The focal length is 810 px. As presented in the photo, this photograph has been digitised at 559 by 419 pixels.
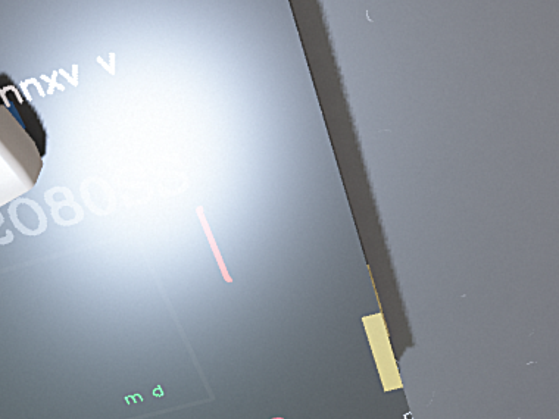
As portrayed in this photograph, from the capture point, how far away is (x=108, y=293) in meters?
0.242

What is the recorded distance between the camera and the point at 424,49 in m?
0.236

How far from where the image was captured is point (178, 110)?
0.213 metres

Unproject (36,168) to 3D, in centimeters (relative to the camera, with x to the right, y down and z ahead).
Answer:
(-6.3, -1.1, 20.9)

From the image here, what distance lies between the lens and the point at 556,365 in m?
0.303

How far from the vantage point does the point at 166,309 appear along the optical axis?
0.247 m

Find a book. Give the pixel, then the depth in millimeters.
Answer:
(130, 100), 210 millimeters

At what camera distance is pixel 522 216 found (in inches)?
10.56

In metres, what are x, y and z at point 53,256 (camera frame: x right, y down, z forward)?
(-0.066, 0.014, 0.234)

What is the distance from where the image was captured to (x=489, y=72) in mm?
241

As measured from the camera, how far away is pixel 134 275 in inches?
9.43
